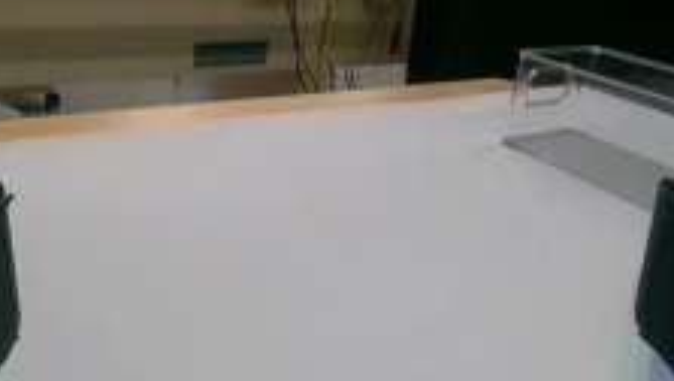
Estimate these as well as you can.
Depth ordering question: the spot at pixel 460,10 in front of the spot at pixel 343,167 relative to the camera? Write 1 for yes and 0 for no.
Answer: 0
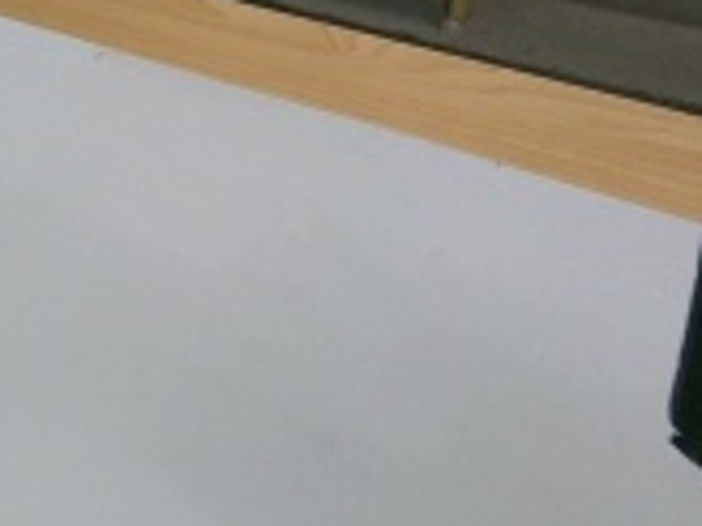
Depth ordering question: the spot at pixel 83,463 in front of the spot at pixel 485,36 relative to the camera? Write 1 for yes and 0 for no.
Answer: 1
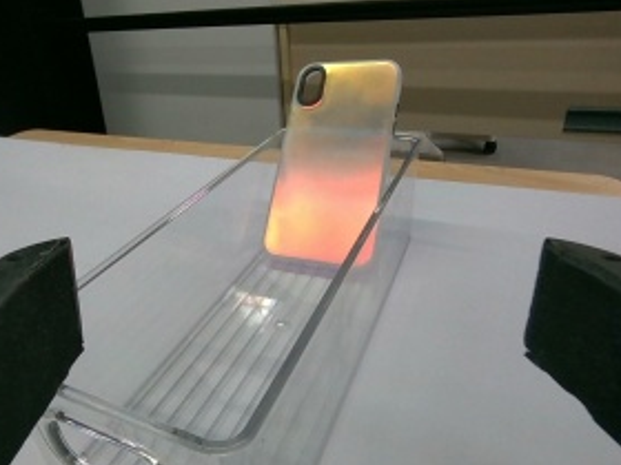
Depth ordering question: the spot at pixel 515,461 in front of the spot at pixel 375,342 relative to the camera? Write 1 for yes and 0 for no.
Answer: 1
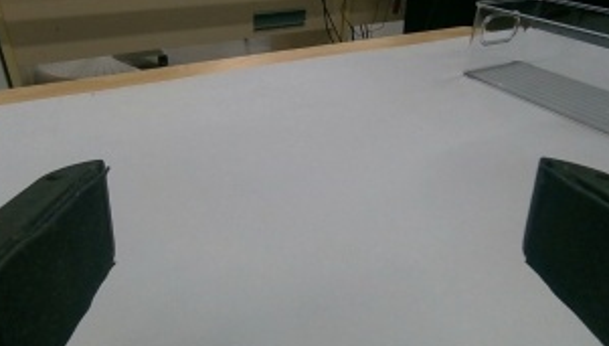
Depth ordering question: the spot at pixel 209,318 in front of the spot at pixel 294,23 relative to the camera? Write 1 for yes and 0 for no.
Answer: 1
